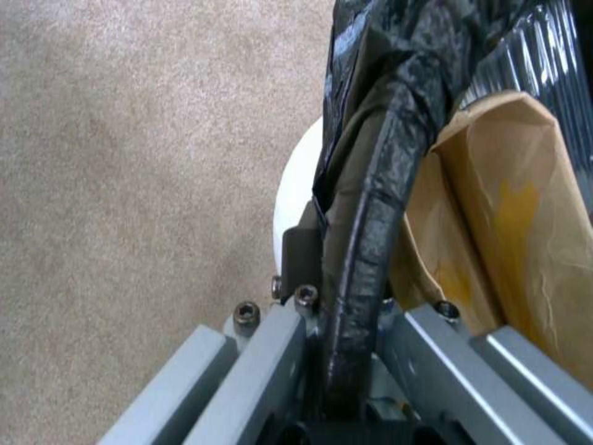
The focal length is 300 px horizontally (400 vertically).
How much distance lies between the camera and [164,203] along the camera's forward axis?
16.86 inches

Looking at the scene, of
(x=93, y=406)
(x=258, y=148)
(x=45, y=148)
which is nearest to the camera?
(x=93, y=406)

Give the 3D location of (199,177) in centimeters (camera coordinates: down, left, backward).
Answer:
(-5.1, 14.5, -45.6)

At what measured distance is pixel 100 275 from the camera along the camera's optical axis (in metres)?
0.377

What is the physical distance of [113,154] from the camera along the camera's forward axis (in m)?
0.420

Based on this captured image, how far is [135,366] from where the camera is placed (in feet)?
1.202

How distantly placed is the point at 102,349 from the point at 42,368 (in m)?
0.058

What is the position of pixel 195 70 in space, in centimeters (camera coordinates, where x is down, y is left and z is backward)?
(-19.0, 16.7, -50.1)

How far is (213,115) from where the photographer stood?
49.1 centimetres

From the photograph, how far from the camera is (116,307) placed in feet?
1.230

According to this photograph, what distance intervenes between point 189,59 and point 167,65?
0.039 m

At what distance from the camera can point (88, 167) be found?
40.4cm

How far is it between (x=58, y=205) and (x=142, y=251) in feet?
0.357

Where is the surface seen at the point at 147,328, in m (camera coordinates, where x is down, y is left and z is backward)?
(0.100, 0.188, -0.381)

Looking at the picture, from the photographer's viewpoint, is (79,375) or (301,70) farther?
(301,70)

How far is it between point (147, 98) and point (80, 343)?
10.70 inches

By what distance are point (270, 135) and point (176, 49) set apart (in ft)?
0.609

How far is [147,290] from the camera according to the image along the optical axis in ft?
1.288

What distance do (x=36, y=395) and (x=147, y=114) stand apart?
0.298 metres

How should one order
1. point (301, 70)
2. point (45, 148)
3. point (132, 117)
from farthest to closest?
1. point (301, 70)
2. point (132, 117)
3. point (45, 148)

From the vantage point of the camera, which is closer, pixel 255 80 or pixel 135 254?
pixel 135 254

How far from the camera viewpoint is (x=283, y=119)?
540mm

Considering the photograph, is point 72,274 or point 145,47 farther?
point 145,47
